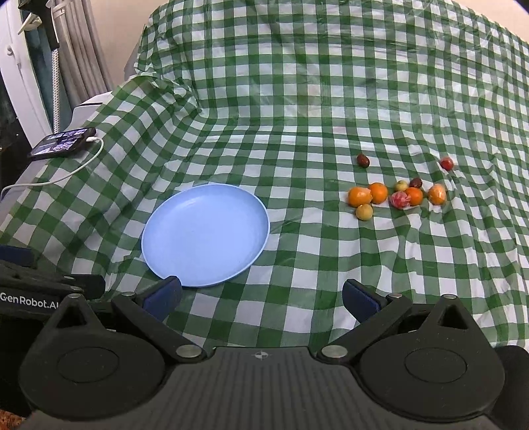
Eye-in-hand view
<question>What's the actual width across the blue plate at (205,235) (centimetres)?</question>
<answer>20.0</answer>
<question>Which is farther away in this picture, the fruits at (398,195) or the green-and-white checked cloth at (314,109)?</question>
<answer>green-and-white checked cloth</answer>
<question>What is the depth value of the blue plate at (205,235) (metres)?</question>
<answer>0.384</answer>
